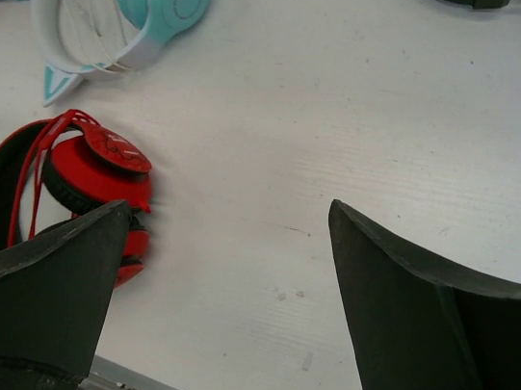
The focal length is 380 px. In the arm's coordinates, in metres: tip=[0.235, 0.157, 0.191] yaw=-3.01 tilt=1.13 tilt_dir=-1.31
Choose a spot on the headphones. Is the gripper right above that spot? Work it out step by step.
Headphones: pixel (99, 168)
Spot straight below the gripper: (291, 235)
Offset right in the picture ≈ -0.135 m
Offset up in the picture ≈ 0.047 m
Picture right, in the arm's axes = (cos(yaw), sin(yaw)) = (cos(-3.01), sin(-3.01)) = (-0.991, -0.131)
Picture up, in the arm's axes = (-sin(yaw), cos(yaw)) = (0.131, -0.991)
Move = offset right * picture right + offset up * picture up = -0.135 * (-0.991, -0.131) + 0.047 * (0.131, -0.991) = (0.140, -0.029) m
Goal = tip + move = (0.235, 0.157) + (0.140, -0.029) = (0.375, 0.128) m
Length of the move = sqrt(0.140^2 + (-0.029)^2) = 0.143 m
Lined up (within 0.02 m)? 0.143 >= 0.02, so no
